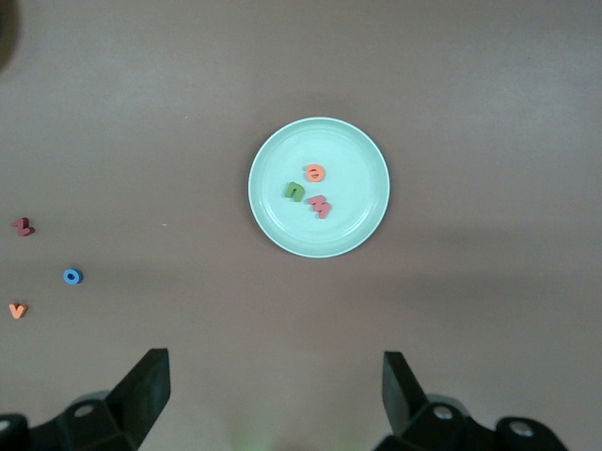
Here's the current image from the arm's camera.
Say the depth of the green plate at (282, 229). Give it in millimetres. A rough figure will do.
543 mm

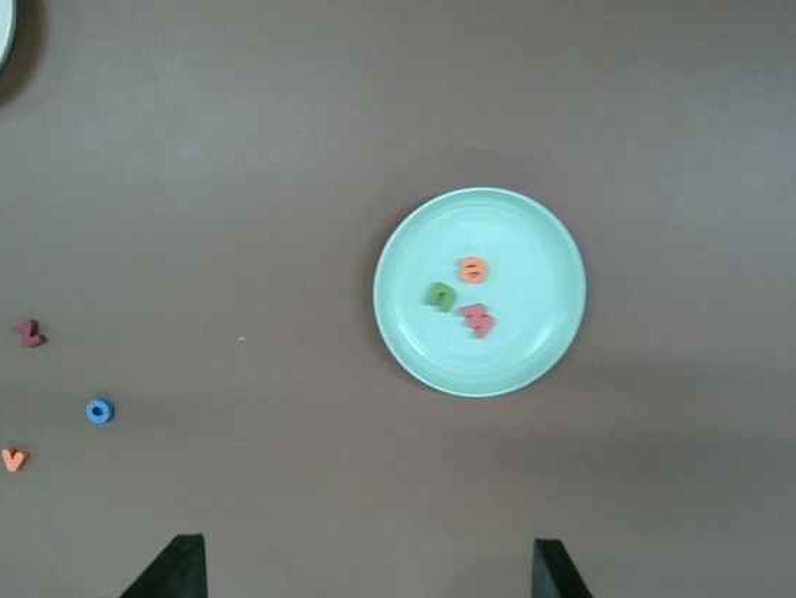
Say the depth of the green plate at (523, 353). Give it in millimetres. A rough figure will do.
555 mm

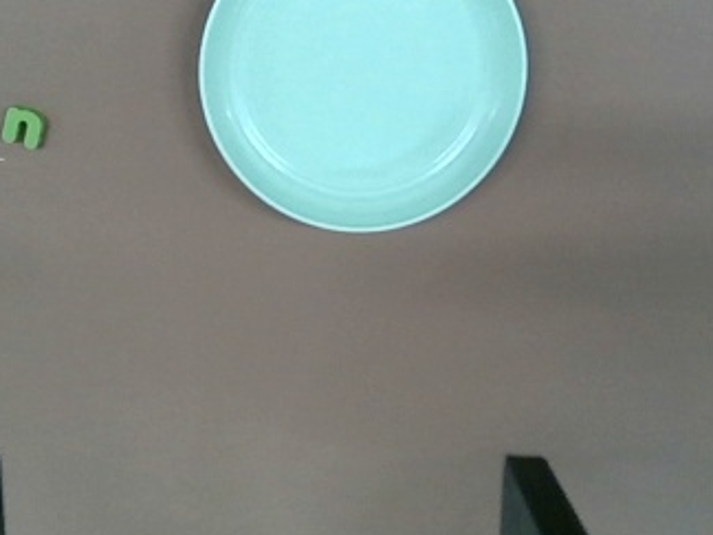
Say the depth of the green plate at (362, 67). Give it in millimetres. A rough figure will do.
534 mm

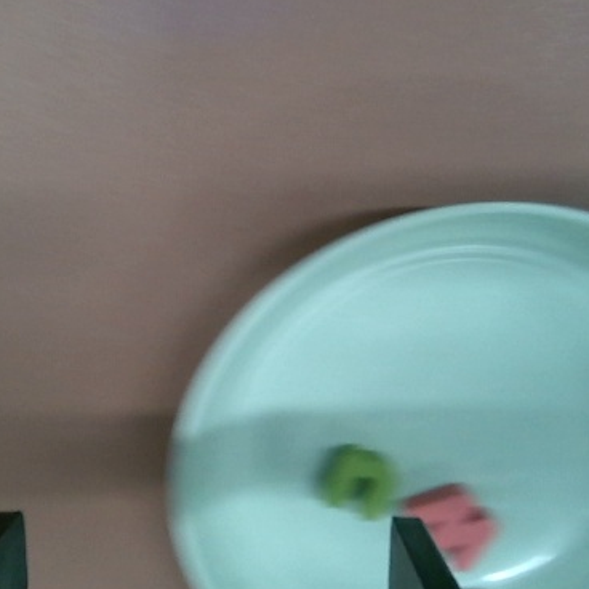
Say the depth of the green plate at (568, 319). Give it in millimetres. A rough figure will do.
206 mm

